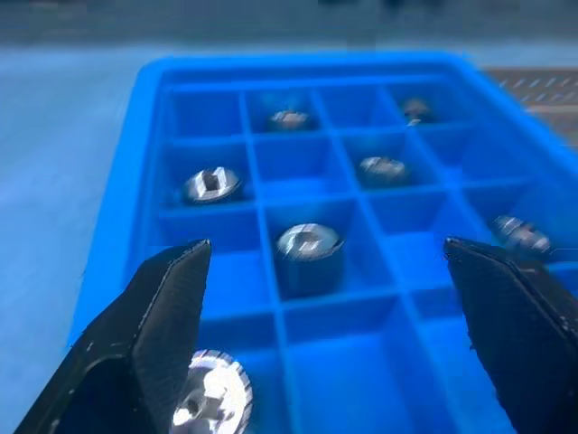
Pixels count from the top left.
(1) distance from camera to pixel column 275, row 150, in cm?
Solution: About 22 centimetres from the camera.
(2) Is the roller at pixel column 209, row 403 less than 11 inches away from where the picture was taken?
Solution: Yes.
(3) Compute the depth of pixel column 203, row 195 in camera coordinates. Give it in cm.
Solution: About 20 centimetres from the camera.
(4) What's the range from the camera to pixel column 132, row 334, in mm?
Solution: Close to 60 millimetres.
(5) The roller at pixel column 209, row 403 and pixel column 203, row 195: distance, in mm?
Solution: ~111 millimetres
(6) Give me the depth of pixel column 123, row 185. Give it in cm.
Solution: Roughly 17 centimetres.
